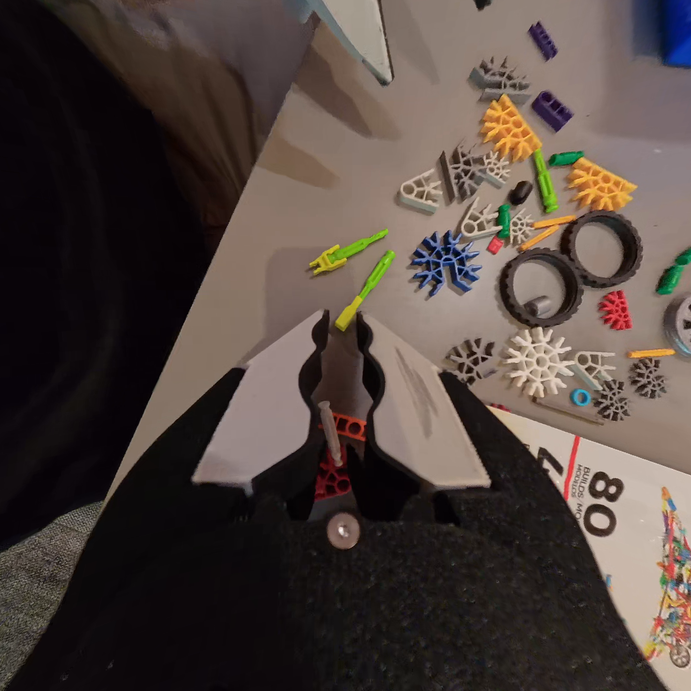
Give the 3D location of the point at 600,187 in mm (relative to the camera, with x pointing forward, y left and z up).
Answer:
(169, -148, 92)

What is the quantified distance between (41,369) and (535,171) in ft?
0.900

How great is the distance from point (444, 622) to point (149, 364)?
17.3cm

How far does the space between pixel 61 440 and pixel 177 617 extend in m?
0.147

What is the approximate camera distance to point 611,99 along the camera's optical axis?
0.585 ft

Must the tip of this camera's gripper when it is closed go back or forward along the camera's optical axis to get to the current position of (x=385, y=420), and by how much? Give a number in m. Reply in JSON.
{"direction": "back", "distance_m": 0.074}

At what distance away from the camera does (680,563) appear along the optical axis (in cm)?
15.3

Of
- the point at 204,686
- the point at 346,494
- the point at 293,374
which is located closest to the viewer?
the point at 204,686

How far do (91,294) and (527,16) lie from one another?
0.296 metres

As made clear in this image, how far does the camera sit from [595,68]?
179mm

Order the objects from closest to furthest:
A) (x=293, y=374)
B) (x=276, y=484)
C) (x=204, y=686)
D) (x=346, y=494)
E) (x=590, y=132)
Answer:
(x=204, y=686) < (x=276, y=484) < (x=293, y=374) < (x=346, y=494) < (x=590, y=132)

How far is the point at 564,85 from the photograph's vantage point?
17.7cm

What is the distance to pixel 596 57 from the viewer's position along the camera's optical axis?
0.590 ft

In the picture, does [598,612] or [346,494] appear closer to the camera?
[598,612]

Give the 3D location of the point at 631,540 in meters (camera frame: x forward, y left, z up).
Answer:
(0.150, -0.148, -0.101)

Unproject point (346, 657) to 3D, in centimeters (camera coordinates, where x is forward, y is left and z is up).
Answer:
(3.8, 0.0, -4.1)

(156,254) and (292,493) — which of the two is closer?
(292,493)

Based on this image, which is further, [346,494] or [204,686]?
[346,494]

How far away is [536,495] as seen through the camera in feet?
0.200

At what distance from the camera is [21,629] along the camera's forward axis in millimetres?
767

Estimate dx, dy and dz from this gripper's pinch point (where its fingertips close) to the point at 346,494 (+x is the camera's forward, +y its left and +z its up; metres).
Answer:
(0.000, 0.000, -0.093)

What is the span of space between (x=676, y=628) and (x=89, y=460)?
0.319 meters

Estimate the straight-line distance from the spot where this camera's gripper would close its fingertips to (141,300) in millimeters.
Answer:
110

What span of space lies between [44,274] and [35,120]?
6.8cm

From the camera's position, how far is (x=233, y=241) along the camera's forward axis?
0.159 meters

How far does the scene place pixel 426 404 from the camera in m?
0.083

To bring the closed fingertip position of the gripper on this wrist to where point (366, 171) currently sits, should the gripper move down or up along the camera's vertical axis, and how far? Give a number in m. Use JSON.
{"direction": "up", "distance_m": 0.085}
